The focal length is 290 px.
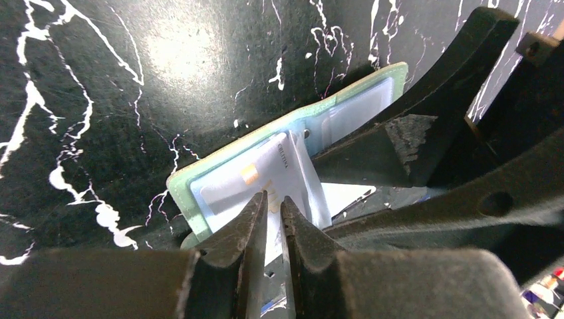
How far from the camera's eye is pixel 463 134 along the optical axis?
149mm

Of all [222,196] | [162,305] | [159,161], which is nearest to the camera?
[162,305]

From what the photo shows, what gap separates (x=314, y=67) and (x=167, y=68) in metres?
0.08

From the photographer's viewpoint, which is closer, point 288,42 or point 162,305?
point 162,305

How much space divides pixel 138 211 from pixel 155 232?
0.02m

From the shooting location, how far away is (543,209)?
0.08 m

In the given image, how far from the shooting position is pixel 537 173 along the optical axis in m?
0.08

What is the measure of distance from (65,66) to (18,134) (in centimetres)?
2.8

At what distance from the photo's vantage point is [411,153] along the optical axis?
16.1cm

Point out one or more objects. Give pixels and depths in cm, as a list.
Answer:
- card holder [199,174]: 14.0 cm

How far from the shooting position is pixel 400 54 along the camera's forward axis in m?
0.19

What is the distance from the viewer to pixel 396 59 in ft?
0.62

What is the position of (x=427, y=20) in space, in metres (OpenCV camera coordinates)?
(0.100, -0.094, 0.188)

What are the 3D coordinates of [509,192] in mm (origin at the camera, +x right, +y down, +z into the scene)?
(72, 9, 88)

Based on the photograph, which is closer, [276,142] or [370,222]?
[370,222]

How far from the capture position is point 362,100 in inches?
7.15

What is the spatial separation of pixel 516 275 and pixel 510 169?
0.04 m

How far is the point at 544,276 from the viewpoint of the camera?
95 millimetres
